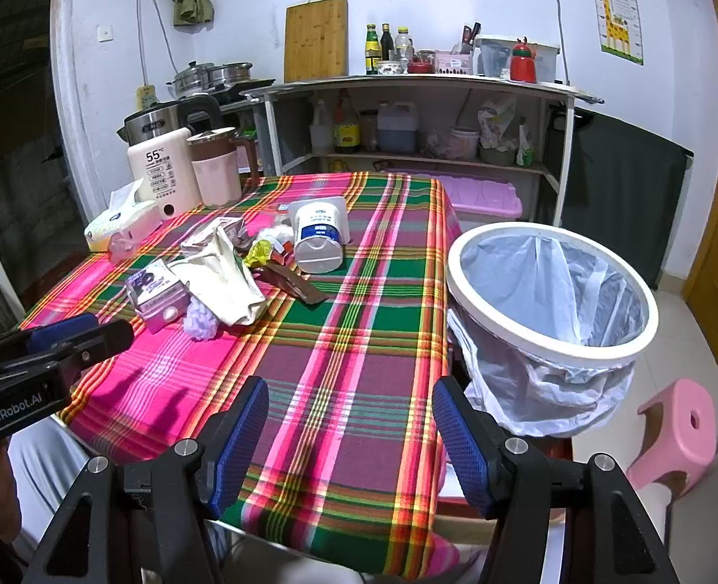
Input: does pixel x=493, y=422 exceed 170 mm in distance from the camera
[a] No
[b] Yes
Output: a
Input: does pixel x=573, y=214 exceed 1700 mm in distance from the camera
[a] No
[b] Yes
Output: a
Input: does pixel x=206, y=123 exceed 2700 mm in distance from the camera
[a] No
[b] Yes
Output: a
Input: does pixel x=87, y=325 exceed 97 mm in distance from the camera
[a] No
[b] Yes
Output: b
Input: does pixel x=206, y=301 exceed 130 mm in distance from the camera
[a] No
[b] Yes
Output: b
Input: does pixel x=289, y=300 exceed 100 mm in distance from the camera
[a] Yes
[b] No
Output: a
